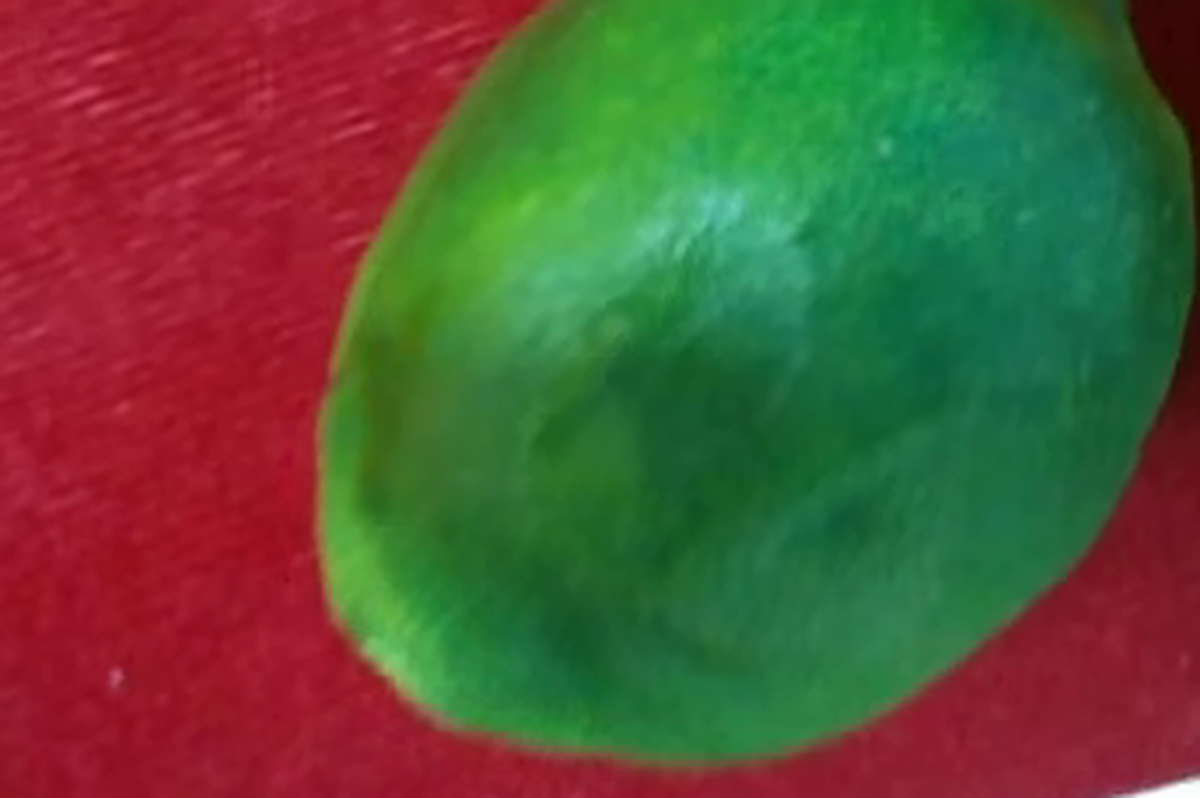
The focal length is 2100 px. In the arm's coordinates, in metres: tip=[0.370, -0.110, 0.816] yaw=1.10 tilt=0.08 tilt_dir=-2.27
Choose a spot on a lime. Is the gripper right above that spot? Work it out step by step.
Lime: at (764, 313)
Going straight down, the gripper lands at: (601, 415)
Offset right in the picture ≈ 0.012 m
Offset up in the picture ≈ 0.009 m
Picture right, in the arm's axes = (cos(yaw), sin(yaw)) = (cos(1.10), sin(1.10)) = (0.454, 0.891)
Picture up, in the arm's axes = (-sin(yaw), cos(yaw)) = (-0.891, 0.454)
Move = offset right × picture right + offset up × picture up = 0.012 × (0.454, 0.891) + 0.009 × (-0.891, 0.454) = (-0.003, 0.015) m
Target = tip + move = (0.370, -0.110) + (-0.003, 0.015) = (0.367, -0.095) m
Length of the move = √((-0.003)² + 0.015²) = 0.015 m
Lined up (within 0.02 m)? 0.015 < 0.02, so yes
